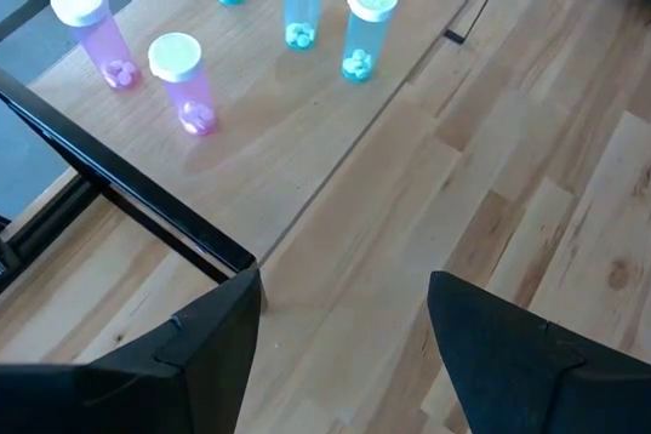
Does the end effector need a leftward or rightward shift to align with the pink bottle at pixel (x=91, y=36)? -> Left
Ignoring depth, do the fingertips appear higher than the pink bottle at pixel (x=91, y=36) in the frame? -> No
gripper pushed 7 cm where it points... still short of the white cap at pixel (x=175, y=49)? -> Yes
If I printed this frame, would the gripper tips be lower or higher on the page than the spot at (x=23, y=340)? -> Higher
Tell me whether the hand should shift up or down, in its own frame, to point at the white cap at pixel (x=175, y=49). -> Up
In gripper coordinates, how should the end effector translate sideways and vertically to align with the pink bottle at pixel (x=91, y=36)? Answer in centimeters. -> Left 13.7 cm and up 7.8 cm
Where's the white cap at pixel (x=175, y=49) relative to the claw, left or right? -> Left
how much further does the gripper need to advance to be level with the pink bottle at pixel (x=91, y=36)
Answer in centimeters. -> 14.4 cm
